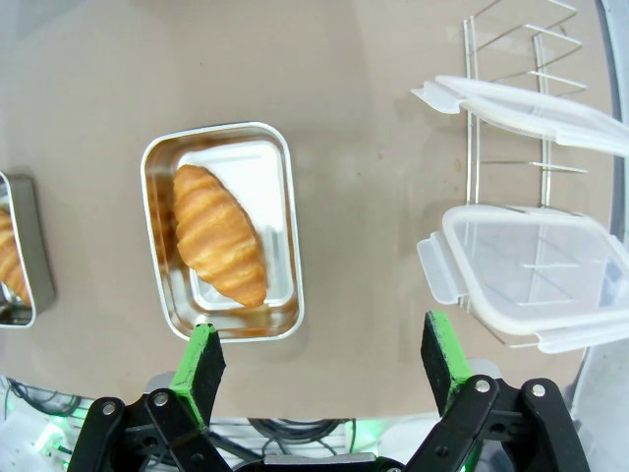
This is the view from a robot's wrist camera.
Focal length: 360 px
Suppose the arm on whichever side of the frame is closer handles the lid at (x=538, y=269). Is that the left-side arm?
No
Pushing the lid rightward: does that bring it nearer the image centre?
No
